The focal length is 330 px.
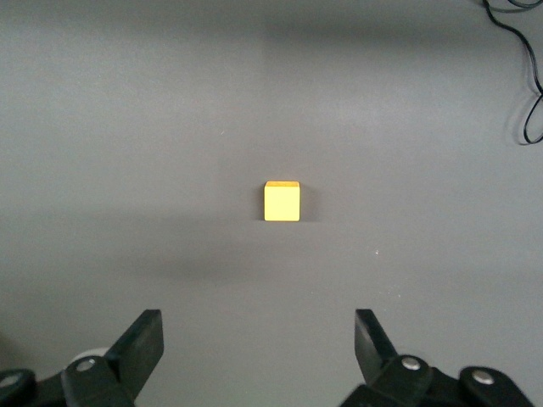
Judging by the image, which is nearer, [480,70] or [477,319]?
[480,70]

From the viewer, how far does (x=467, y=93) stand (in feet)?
1.569

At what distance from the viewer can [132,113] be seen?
49.7cm

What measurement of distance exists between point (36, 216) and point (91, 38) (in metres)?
0.298

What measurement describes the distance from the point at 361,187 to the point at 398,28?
233 mm

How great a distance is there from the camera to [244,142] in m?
0.502

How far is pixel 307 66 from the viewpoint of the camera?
476mm

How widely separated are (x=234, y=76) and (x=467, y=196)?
403 mm

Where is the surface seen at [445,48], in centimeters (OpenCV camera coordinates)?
(24.7, -22.4, 46.7)

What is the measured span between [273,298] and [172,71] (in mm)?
393

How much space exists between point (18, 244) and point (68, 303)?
12.9 centimetres

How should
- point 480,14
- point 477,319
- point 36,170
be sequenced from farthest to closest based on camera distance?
point 477,319 → point 36,170 → point 480,14

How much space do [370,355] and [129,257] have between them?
1.667 feet

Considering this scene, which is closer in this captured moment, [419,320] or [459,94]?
[459,94]

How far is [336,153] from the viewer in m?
0.501

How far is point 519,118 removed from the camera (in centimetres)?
48.4

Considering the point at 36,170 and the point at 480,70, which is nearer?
the point at 480,70

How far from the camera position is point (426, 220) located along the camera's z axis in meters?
0.520

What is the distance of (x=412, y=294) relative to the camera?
1.798ft

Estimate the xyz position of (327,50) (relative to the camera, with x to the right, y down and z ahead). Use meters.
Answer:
(0.078, -0.223, 0.471)

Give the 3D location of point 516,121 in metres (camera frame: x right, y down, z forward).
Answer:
(0.361, -0.124, 0.485)

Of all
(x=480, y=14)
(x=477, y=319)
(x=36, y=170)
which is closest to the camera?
(x=480, y=14)

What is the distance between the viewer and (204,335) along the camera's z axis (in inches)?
22.61
